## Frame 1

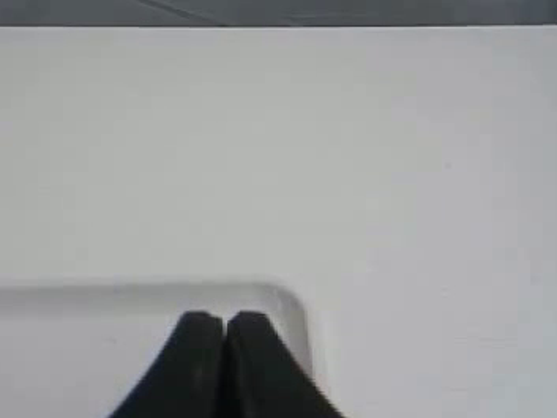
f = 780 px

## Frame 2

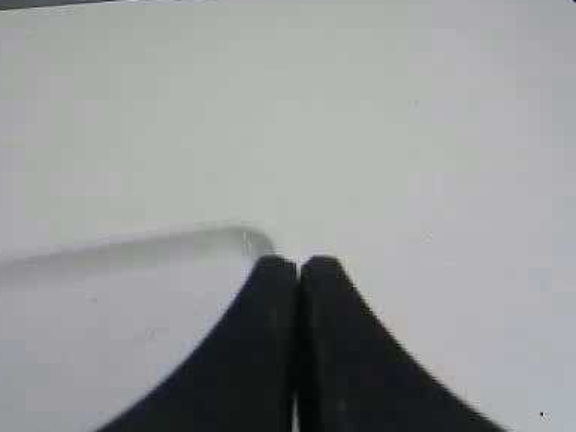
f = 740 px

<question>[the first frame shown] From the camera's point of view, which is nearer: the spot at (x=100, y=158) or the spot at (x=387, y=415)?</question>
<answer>The spot at (x=387, y=415).</answer>
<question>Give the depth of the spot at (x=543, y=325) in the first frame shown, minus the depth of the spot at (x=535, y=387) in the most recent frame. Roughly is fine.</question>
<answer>3 in.</answer>
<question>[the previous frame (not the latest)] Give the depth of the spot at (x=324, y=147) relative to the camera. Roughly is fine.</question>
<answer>21 in.</answer>
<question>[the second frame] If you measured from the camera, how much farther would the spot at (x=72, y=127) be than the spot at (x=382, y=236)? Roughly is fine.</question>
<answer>4 in.</answer>
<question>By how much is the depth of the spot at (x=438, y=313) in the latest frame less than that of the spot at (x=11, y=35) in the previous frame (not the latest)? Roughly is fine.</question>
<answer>13 in.</answer>
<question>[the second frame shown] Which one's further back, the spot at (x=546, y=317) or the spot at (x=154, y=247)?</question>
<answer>The spot at (x=154, y=247).</answer>
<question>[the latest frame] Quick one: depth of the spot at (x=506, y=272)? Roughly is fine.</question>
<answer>15 in.</answer>
